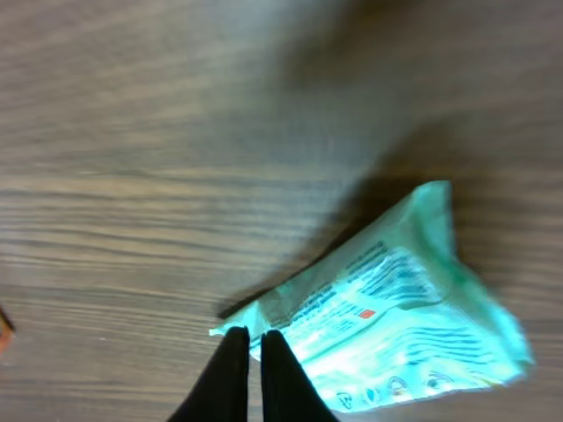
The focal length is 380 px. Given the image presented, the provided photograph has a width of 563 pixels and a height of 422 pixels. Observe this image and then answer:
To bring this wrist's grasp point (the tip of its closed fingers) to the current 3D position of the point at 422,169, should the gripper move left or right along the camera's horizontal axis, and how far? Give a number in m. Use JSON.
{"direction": "right", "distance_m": 0.053}

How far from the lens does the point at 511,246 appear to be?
0.467 ft

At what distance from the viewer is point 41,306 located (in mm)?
216

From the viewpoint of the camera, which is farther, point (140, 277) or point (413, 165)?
point (140, 277)

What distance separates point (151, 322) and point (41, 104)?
125 millimetres

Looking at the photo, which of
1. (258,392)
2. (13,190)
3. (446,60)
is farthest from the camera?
(258,392)

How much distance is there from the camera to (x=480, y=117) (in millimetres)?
117

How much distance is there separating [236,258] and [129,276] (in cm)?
6.1

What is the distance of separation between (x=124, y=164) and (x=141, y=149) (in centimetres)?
1.2

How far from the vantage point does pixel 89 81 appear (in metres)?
0.129

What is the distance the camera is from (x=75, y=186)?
15.8 cm

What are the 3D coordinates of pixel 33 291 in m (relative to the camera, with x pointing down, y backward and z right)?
(0.046, -0.209, -0.143)

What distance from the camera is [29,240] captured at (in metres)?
0.184

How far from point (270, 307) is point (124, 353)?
0.119m

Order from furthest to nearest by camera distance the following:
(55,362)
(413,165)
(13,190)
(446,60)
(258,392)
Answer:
1. (55,362)
2. (258,392)
3. (13,190)
4. (413,165)
5. (446,60)

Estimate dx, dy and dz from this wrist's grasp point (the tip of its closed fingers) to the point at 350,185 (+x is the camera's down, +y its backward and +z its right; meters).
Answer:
(-0.043, -0.043, 0.030)

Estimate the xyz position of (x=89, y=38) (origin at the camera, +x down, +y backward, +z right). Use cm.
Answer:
(-5.7, -12.0, -6.3)

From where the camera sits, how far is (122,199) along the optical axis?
0.519ft

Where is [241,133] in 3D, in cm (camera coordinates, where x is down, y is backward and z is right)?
(-2.7, -13.2, -1.4)

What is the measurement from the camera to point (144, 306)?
0.655 feet

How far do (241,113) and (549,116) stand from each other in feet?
0.304

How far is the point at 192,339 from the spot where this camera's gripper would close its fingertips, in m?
0.129

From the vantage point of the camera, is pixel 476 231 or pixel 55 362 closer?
pixel 476 231

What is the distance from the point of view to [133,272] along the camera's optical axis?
18.5cm

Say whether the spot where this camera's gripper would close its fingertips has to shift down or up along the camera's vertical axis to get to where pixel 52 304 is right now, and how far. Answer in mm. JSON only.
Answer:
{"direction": "down", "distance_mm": 20}

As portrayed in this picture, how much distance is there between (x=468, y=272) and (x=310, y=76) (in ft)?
0.318
